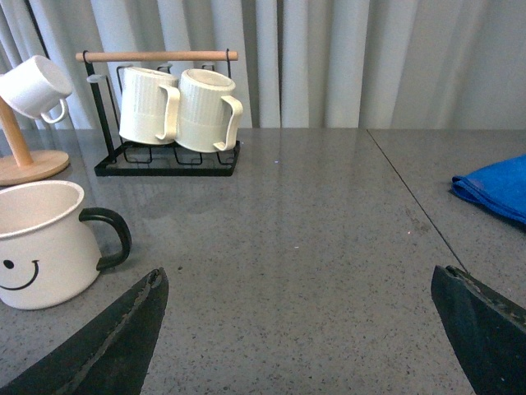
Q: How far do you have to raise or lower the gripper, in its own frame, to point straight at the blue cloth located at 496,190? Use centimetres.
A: 13.2 cm down
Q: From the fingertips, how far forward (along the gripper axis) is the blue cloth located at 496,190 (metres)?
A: 0.304 m
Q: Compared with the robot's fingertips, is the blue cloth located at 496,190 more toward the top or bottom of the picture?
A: top
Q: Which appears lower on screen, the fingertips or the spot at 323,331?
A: the spot at 323,331
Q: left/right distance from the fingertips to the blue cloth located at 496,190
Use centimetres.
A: 29.9 cm right
